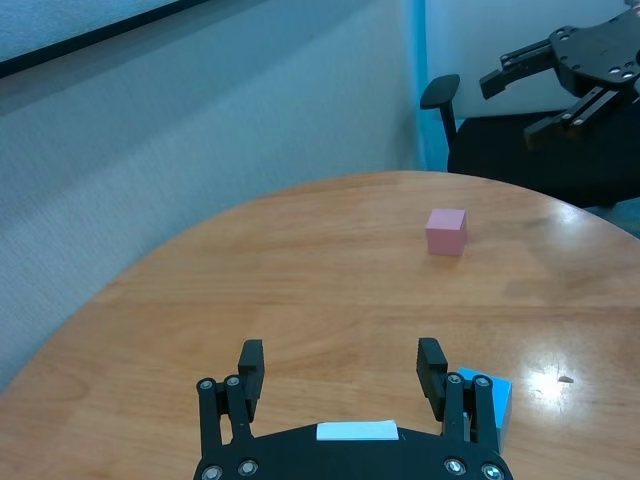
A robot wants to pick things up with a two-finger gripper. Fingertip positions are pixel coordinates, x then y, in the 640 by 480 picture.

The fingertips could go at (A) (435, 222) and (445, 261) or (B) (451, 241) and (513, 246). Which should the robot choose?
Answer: A

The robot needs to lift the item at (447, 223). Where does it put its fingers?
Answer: [[420, 237], [477, 241]]

